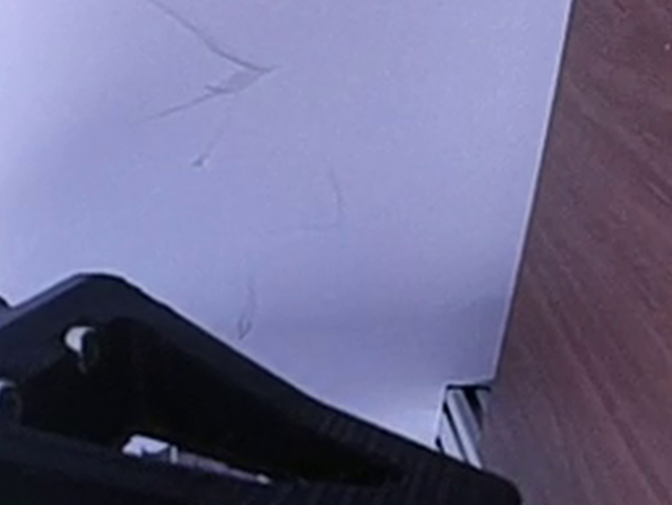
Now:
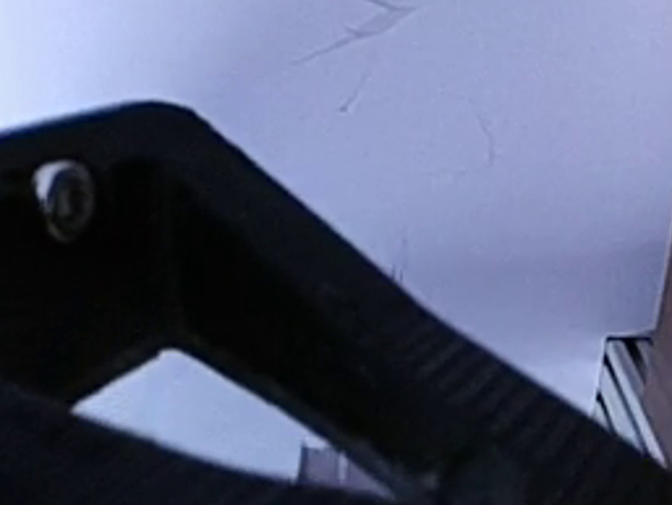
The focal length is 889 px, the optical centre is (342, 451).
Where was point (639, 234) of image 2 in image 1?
[479, 291]
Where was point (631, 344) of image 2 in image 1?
[470, 392]
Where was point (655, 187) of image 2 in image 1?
[497, 245]
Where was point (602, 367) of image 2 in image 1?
[442, 414]
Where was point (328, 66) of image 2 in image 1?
[185, 123]
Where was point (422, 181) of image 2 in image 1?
[271, 236]
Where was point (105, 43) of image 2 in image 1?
out of view
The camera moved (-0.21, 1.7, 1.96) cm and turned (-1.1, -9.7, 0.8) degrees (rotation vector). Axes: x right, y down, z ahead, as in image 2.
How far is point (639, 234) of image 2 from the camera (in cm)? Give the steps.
Same point in image 1: (479, 291)
Lens distortion: too large to triangulate
Estimated depth ~ 50.5 cm
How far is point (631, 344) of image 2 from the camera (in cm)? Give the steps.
Same point in image 1: (470, 392)
Lens distortion: too large to triangulate
Estimated depth ~ 54.1 cm
